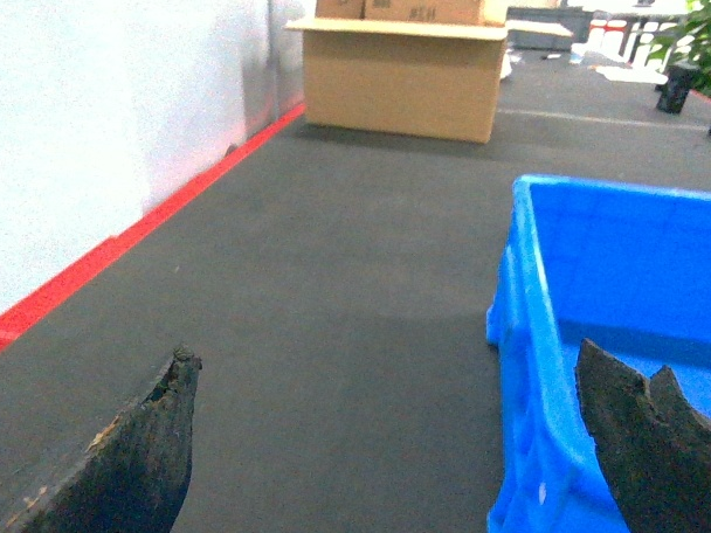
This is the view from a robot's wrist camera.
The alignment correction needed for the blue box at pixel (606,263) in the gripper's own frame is 25.1 centimetres to the right and 16.9 centimetres down.
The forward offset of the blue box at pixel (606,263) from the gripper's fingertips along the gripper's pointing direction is 32.7 centimetres.
